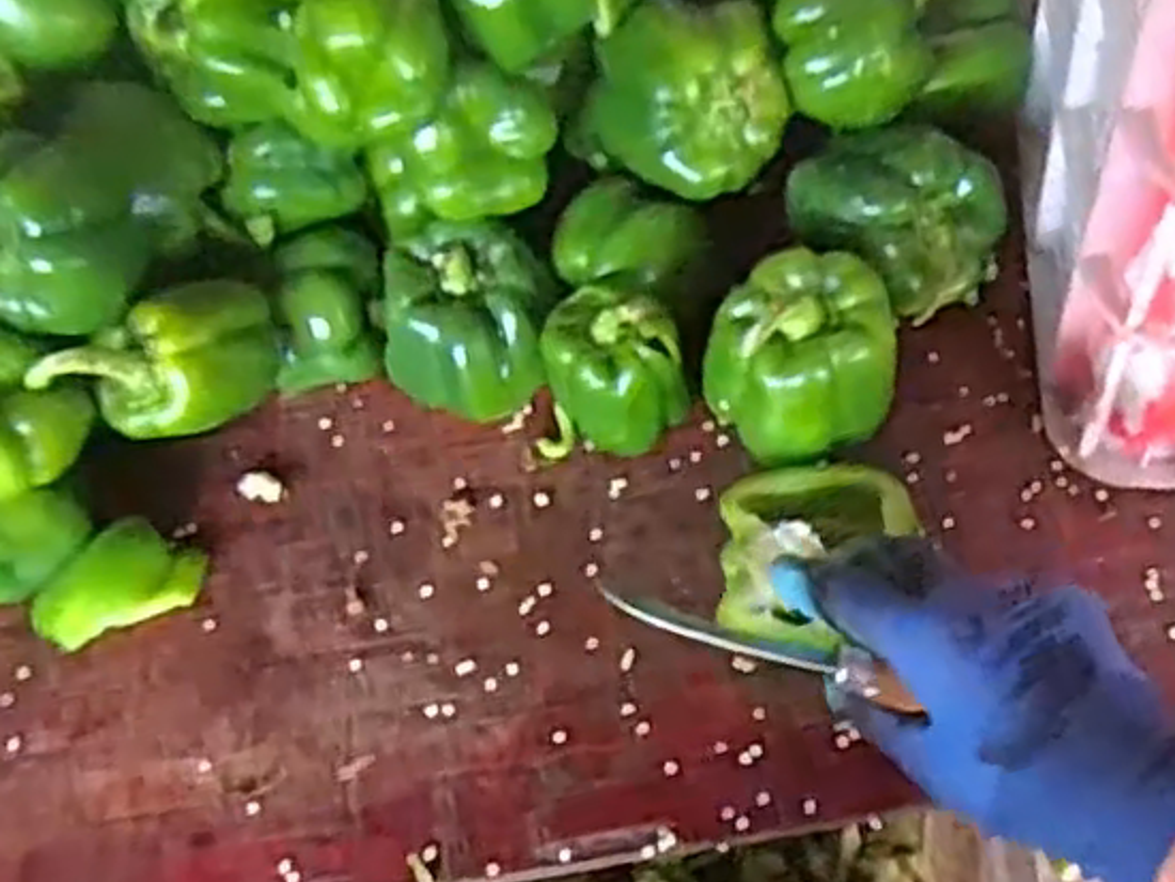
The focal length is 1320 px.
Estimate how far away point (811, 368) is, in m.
0.538
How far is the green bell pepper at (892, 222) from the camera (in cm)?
61.1
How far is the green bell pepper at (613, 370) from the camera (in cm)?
57.8
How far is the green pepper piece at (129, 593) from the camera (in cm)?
56.8
